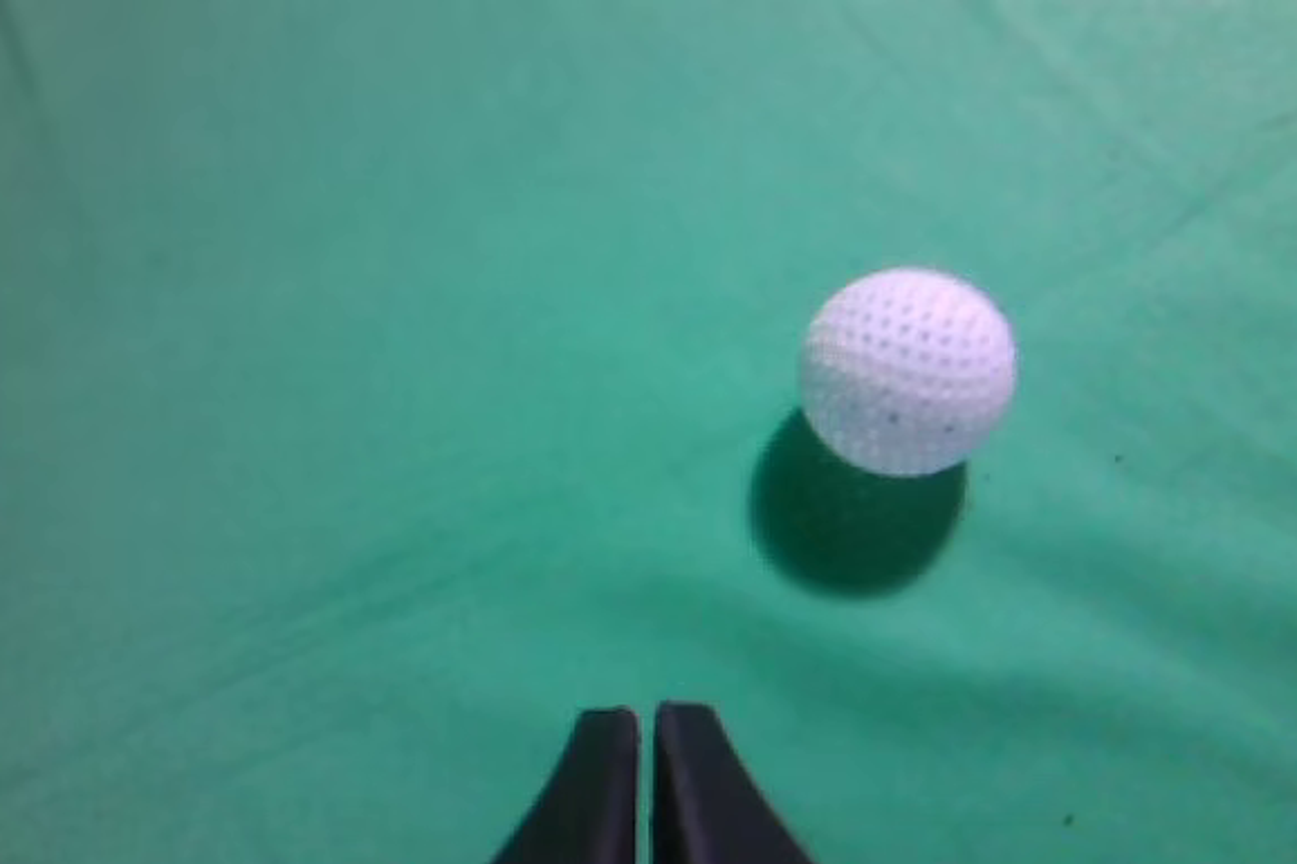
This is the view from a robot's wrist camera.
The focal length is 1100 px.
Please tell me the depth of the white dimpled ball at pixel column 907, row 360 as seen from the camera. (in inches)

8

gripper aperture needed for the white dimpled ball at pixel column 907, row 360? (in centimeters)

4

